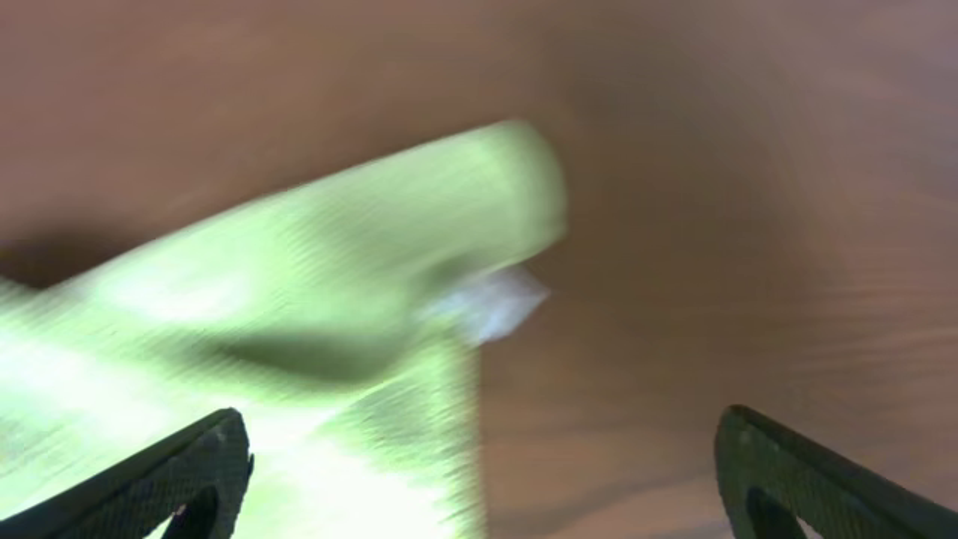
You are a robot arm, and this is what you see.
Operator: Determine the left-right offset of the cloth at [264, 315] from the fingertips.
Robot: 0.074 metres left
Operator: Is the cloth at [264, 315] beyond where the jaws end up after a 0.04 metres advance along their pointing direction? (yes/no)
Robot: yes
